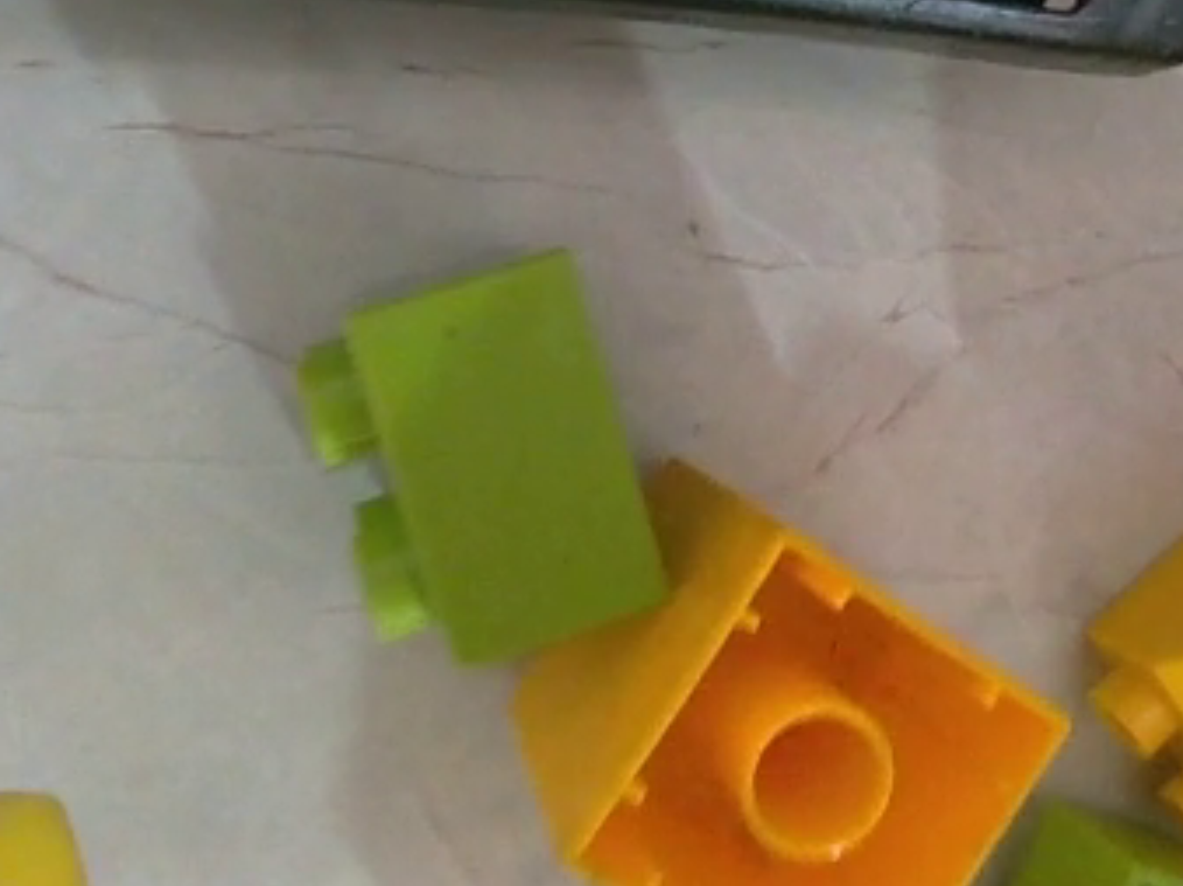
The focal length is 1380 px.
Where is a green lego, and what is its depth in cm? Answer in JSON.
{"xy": [512, 541], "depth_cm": 11.4}
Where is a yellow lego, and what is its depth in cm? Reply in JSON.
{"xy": [775, 761], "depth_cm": 11.7}
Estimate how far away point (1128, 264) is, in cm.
16.0
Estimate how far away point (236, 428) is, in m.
0.138
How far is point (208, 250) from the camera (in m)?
0.136
